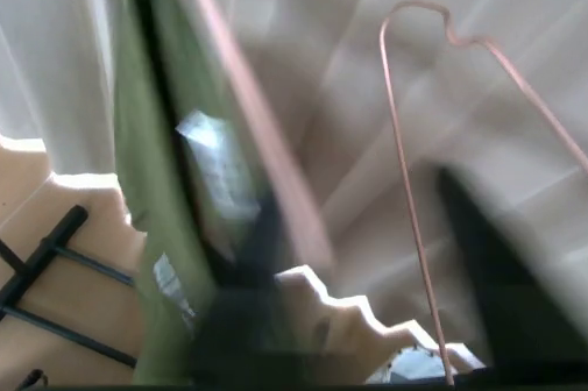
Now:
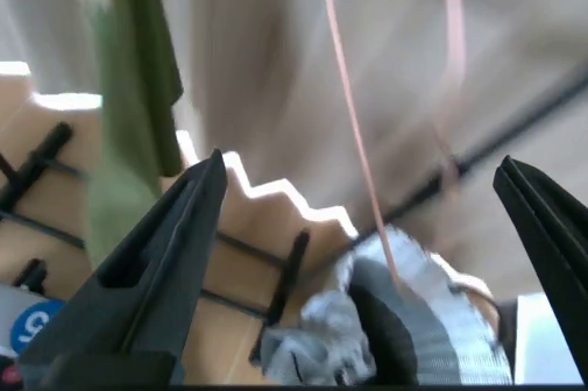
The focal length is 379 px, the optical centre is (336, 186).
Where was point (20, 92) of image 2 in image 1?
[39, 172]
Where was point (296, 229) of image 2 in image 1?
[314, 319]
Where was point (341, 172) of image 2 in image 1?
[367, 270]
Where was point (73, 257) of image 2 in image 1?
[77, 357]
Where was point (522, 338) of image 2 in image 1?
out of view
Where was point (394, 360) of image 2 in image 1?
out of view
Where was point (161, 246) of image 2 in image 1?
on the gripper
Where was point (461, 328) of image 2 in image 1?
out of view
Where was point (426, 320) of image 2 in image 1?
out of view
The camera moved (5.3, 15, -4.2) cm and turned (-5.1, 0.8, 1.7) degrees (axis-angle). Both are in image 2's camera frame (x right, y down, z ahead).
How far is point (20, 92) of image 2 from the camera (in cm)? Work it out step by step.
In image 1: (39, 172)
Lens distortion: too large to triangulate
Depth by eye ~ 94.5 cm
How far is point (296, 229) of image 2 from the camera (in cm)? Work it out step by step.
In image 1: (314, 319)
Lens distortion: small
Corrected for the turn = (314, 319) rotated by (5.1, -0.8, -1.7) degrees = (313, 283)
Disparity in y = 283 - 229 = 54 px
Pixels from centre = 283 - 186 = 97 px
Depth = (focal length * move down - pixels from centre * move ahead) / disparity = (379 * 15 - 97 * (-4.2)) / 54 = (5685 - (-407.4)) / 54 = 6092.4 / 54 = 112.8 cm
